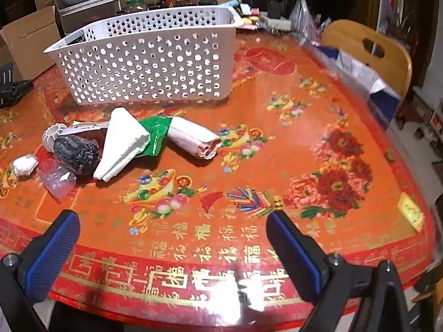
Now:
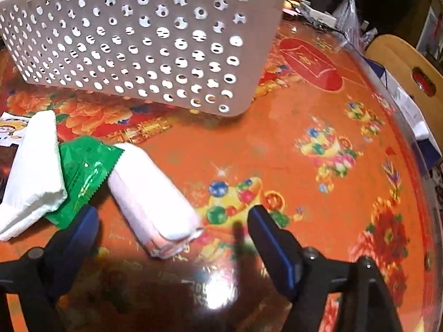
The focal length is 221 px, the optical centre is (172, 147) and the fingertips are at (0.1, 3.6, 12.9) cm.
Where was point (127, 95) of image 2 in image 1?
[157, 99]
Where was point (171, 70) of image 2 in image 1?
[184, 78]
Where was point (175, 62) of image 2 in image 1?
[185, 74]
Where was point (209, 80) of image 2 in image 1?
[206, 79]
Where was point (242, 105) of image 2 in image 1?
[226, 91]
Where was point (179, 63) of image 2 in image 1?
[188, 74]
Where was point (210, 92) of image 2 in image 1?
[207, 86]
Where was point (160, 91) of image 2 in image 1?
[180, 91]
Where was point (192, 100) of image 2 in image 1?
[198, 93]
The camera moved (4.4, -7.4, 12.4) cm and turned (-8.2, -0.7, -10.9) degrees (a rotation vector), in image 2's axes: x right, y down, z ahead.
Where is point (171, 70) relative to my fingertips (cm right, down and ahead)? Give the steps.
Same point in image 1: (184, 78)
Lens distortion: too large to triangulate
Depth ≈ 15.3 cm
Right of the camera ≈ 0.0 cm
Down from the camera ≈ -5.6 cm
From the fingertips = (right, down, depth) - fingertips = (0.0, -5.6, 15.3) - (0.1, 3.6, 12.9) = (-0.1, -9.2, 2.4) cm
Would the fingertips close on that exact spot? no
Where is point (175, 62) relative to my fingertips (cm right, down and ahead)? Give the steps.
Same point in image 1: (185, 74)
Lens distortion: too large to triangulate
Depth ≈ 14.6 cm
Right of the camera ≈ 0.2 cm
Down from the camera ≈ -5.9 cm
From the fingertips = (right, down, depth) - fingertips = (0.2, -5.9, 14.6) - (0.1, 3.6, 12.9) = (0.1, -9.5, 1.7) cm
Would the fingertips close on that exact spot? no
